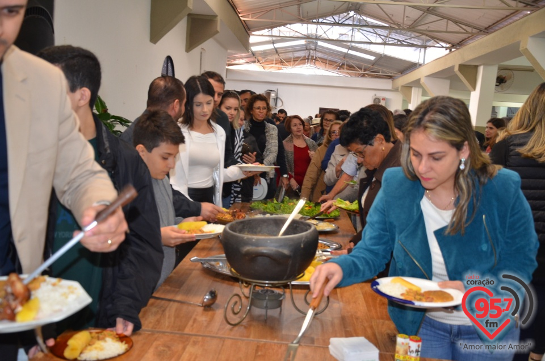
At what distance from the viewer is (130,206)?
66.4 inches

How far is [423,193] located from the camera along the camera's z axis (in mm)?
1770

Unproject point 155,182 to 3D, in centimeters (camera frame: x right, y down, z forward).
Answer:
(-53, 1, 231)

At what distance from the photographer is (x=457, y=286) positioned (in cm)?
152

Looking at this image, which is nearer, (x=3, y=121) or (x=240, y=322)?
(x=3, y=121)

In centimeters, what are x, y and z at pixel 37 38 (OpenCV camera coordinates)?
(-142, -86, 307)

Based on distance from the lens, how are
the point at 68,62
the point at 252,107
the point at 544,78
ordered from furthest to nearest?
the point at 544,78 > the point at 252,107 > the point at 68,62

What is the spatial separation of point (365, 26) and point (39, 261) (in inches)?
422

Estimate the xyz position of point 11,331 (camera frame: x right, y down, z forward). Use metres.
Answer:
(-0.46, 0.26, 0.88)

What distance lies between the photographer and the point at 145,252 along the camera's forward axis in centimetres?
171

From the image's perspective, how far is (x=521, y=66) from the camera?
45.1 feet

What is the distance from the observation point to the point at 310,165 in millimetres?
5125

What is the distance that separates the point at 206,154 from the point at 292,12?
926cm

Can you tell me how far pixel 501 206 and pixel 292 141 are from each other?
445 centimetres

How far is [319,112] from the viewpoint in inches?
787

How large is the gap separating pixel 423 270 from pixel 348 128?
120 cm

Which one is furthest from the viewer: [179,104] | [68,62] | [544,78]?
[544,78]

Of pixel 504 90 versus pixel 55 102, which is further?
pixel 504 90

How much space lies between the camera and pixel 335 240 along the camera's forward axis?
9.12ft

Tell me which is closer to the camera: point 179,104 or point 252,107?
point 179,104

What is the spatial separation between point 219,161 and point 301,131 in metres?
2.63

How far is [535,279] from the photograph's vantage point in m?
2.46

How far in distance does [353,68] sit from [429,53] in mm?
5386
